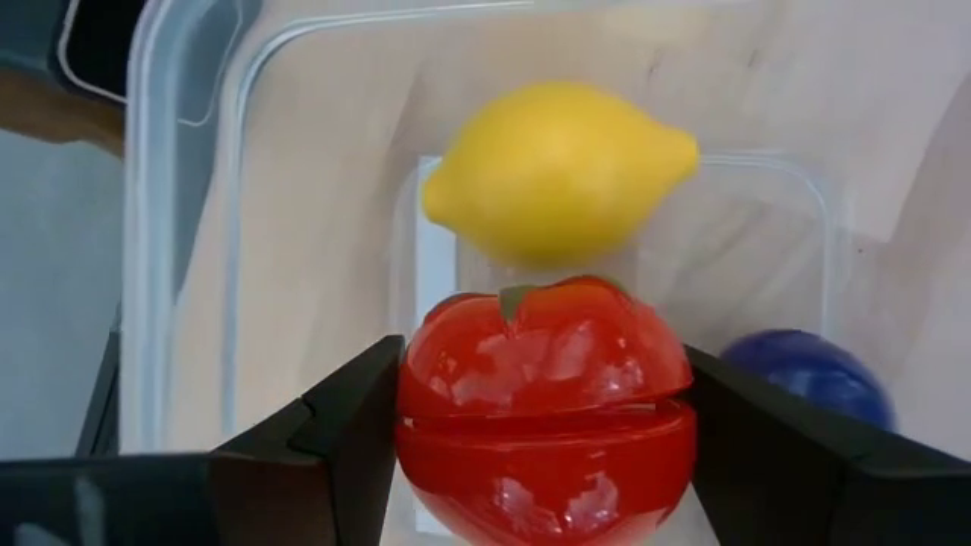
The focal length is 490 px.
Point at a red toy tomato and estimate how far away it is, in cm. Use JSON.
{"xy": [543, 433], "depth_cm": 7.5}
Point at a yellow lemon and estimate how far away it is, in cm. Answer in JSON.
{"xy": [562, 167], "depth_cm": 9.2}
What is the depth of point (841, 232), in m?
0.128
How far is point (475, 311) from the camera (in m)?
0.085
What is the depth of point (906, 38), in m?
0.125
